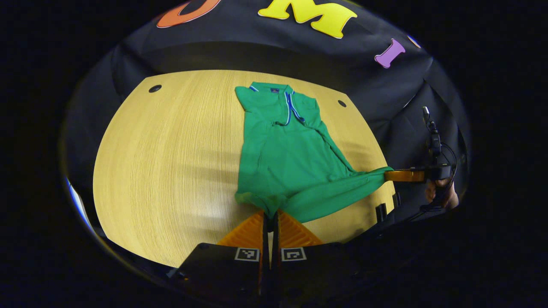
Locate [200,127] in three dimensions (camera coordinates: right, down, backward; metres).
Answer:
(-0.168, -0.076, -0.278)

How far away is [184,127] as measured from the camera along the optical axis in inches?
10.44

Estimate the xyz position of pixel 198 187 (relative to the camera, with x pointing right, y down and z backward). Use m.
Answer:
(-0.145, 0.069, -0.231)

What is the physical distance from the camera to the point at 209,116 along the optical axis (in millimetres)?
298

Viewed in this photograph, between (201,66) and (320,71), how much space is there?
0.515 metres

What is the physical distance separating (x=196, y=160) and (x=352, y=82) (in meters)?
0.796

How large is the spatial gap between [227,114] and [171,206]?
27.5 cm

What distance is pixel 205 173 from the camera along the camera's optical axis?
0.808 ft

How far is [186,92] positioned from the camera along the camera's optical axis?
306 mm

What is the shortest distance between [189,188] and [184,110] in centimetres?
22.3

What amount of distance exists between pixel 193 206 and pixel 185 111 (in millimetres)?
256

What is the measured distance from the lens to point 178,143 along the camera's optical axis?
24.8 centimetres

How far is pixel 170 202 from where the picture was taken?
0.650 ft

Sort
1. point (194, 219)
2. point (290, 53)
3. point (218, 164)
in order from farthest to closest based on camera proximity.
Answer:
point (290, 53)
point (218, 164)
point (194, 219)

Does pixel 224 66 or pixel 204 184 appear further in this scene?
pixel 224 66

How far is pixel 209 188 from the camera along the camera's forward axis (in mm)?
238

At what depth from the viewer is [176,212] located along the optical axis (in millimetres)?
194

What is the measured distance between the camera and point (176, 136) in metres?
0.251

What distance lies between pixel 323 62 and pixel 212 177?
0.653m

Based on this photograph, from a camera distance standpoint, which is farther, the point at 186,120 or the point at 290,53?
the point at 290,53

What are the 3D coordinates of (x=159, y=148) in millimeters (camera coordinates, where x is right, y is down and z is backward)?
(-253, -20, -226)

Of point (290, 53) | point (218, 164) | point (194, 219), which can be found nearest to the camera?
point (194, 219)

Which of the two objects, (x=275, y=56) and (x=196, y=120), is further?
(x=275, y=56)
